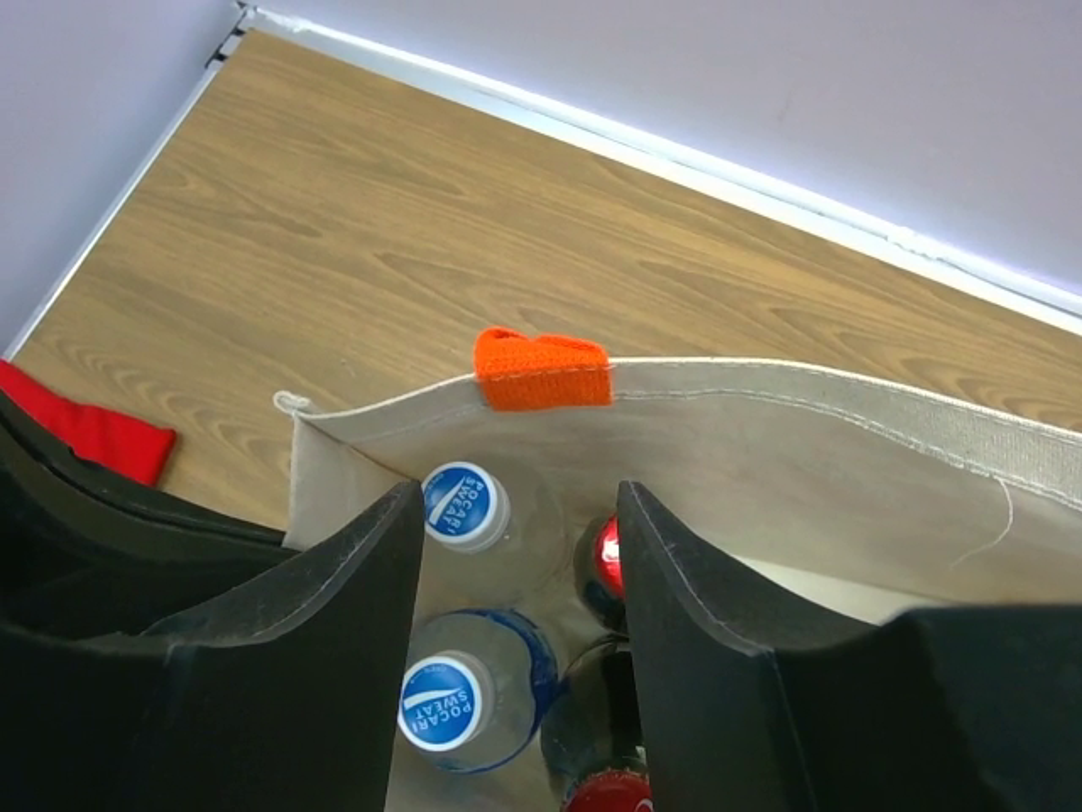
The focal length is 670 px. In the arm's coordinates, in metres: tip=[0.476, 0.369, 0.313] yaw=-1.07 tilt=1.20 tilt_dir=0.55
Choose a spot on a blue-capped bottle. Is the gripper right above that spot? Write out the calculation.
Blue-capped bottle: pixel (494, 516)
Where the gripper would land: (575, 566)
Gap right in the image ≈ -0.021 m
Gap up in the image ≈ 0.009 m
Image right, in the arm's axes = (cos(yaw), sin(yaw)) = (cos(-1.07), sin(-1.07)) = (0.480, -0.877)
Image up, in the arm's axes = (-sin(yaw), cos(yaw)) = (0.877, 0.480)
Move = gap right · image right + gap up · image up = -0.021 · (0.480, -0.877) + 0.009 · (0.877, 0.480) = (-0.002, 0.023) m
New position = tip + move = (0.476, 0.369) + (-0.002, 0.023) = (0.474, 0.392) m
Distance to move = √((-0.002)² + 0.023²) = 0.023 m
Lined up (within 0.02 m)? 0.023 ≥ 0.02, so no
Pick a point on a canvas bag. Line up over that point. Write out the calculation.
Canvas bag: pixel (881, 498)
Where the gripper would land: (575, 566)
Gap right in the image ≈ 0.121 m
Gap up in the image ≈ 0.018 m
Image right, in the arm's axes = (cos(yaw), sin(yaw)) = (cos(-1.07), sin(-1.07)) = (0.480, -0.877)
Image up, in the arm's axes = (-sin(yaw), cos(yaw)) = (0.877, 0.480)
Move = gap right · image right + gap up · image up = 0.121 · (0.480, -0.877) + 0.018 · (0.877, 0.480) = (0.074, -0.097) m
New position = tip + move = (0.476, 0.369) + (0.074, -0.097) = (0.550, 0.272) m
Distance to move = √(0.074² + (-0.097)²) = 0.122 m
Lined up before moving (within 0.02 m)? 0.122 ≥ 0.02, so no
